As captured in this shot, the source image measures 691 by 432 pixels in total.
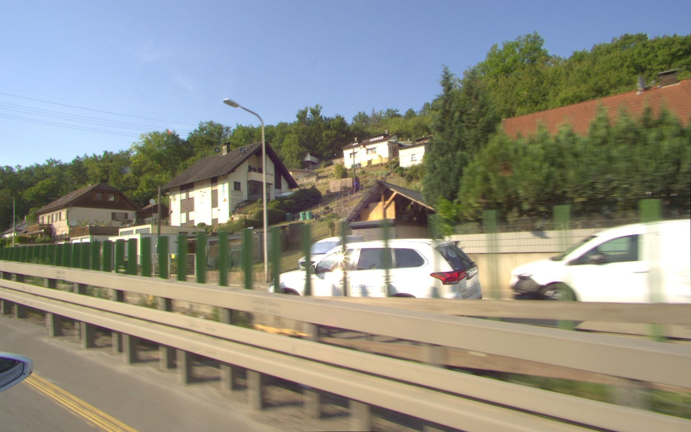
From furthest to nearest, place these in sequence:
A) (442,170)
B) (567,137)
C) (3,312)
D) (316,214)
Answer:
(316,214) > (442,170) > (567,137) > (3,312)

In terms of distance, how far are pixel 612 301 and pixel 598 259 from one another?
0.82 metres

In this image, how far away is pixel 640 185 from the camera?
8.58m

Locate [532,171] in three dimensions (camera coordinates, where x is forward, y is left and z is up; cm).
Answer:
(994, -525, 139)

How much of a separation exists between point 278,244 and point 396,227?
14.6 meters

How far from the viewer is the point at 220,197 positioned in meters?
41.5

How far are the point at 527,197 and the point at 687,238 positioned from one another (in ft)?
12.7

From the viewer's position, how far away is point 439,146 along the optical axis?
1640cm

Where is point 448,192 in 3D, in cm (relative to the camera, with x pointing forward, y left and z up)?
(1591, -464, 132)

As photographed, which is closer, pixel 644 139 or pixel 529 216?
pixel 644 139

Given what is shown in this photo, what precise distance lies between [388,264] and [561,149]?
8.01 metres

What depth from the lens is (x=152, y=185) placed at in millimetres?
76386

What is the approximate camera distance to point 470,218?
11.5 m

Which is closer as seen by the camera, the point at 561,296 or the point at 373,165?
the point at 561,296

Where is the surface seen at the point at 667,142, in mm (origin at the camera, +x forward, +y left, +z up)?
(8467, -7694, 1836)

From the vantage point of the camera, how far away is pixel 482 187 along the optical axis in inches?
424

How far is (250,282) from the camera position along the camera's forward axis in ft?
19.8

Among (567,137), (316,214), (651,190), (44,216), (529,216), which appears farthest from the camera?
(44,216)

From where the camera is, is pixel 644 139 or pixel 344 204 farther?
pixel 344 204

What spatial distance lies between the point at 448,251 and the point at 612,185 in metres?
6.18

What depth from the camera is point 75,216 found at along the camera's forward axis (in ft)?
164

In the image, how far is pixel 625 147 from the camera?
8.82 meters

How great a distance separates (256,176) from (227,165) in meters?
3.46
